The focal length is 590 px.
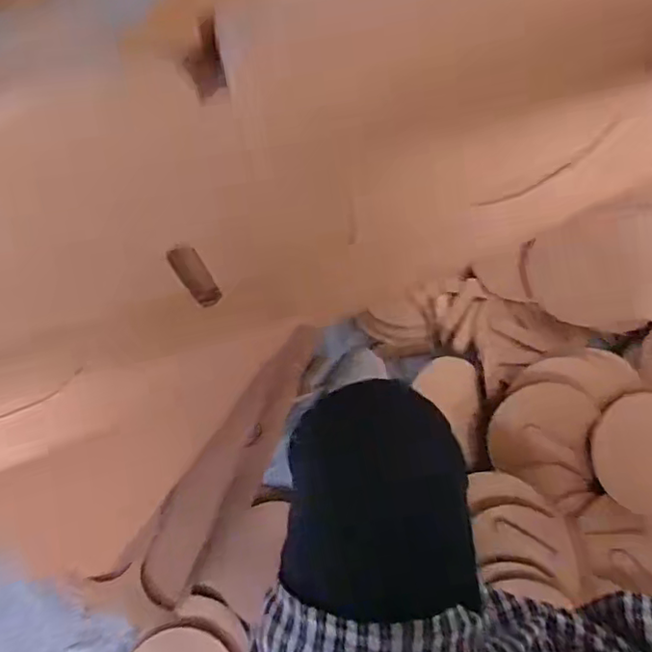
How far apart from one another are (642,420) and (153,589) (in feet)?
2.264

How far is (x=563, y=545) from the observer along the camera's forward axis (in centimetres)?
80.6

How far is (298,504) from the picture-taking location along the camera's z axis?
1.553 ft

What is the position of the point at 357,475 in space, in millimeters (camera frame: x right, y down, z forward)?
(25, 114, 471)

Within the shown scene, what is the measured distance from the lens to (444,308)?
35.72 inches

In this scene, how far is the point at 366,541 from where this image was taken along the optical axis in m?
0.456

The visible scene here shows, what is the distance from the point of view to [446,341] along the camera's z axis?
909 millimetres

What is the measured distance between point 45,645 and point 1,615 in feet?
0.253

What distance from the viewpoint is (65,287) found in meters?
0.654

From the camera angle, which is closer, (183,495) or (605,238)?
(183,495)

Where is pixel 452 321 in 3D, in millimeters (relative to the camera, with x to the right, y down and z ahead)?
(192, -10, 906)

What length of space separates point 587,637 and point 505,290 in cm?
49.5

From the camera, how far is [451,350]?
907 mm

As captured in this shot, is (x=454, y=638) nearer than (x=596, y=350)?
Yes

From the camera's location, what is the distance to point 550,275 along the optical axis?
88.1 cm

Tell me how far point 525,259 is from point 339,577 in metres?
0.598

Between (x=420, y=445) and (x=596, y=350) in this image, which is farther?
(x=596, y=350)

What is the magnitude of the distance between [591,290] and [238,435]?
21.86 inches

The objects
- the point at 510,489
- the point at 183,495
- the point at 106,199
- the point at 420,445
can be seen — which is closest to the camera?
the point at 420,445

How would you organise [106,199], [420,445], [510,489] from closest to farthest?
[420,445] → [106,199] → [510,489]

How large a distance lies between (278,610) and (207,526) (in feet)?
0.986

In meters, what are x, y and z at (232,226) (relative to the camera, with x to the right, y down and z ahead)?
(-0.089, -0.095, 0.555)

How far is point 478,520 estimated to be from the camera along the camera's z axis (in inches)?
32.16
